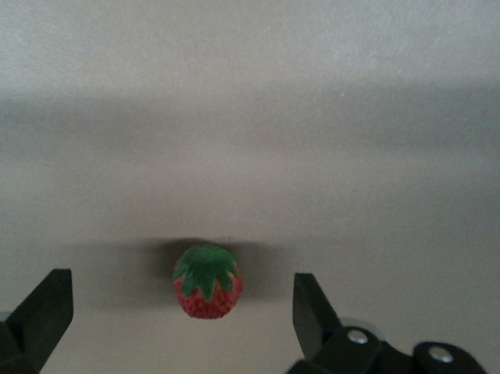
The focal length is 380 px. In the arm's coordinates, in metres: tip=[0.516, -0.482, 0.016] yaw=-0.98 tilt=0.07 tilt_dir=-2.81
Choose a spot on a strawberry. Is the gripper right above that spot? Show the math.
Strawberry: at (207, 272)
Spot straight below the gripper: (183, 293)
Error right in the picture: about 0.011 m
Error up in the picture: about 0.012 m
Picture right, in the arm's axes = (cos(yaw), sin(yaw)) = (cos(-0.98), sin(-0.98)) = (0.557, -0.830)
Picture up, in the arm's axes = (-sin(yaw), cos(yaw)) = (0.830, 0.557)
Move = error right * picture right + error up * picture up = 0.011 * (0.557, -0.830) + 0.012 * (0.830, 0.557) = (0.016, -0.002) m
Goal = tip + move = (0.516, -0.482) + (0.016, -0.002) = (0.532, -0.484) m
Length of the move = sqrt(0.016^2 + (-0.002)^2) = 0.016 m
Lined up (within 0.02 m)? 0.016 < 0.02, so yes
